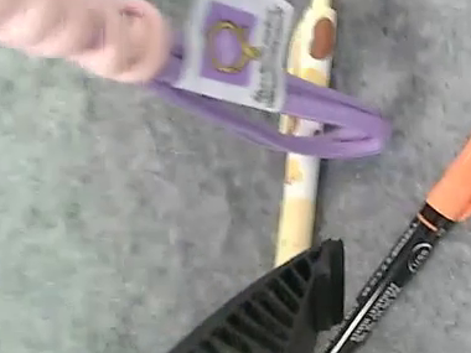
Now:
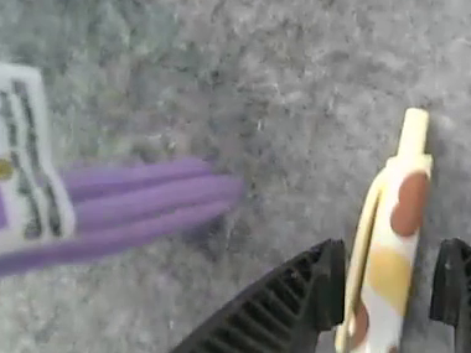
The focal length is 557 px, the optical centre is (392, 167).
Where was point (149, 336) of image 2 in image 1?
[155, 169]
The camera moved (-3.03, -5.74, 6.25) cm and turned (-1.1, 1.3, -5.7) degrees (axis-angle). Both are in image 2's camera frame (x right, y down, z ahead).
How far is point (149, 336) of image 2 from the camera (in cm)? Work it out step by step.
In image 1: (155, 169)
Lens distortion: small
Without the rotation = (155, 169) rotated by (1.1, -1.3, 5.7) degrees = (141, 134)
Shift in y = 134 - 336 = -202 px
Pixels from centre = 134 - 167 = -33 px
Depth = (focal length × move down - pixels from centre × move ahead) / shift = (557 × (-5.74) - (-33) × 6.25) / (-202) = (-3197.18 - (-206.25)) / (-202) = -2990.93 / (-202) = 14.8 cm
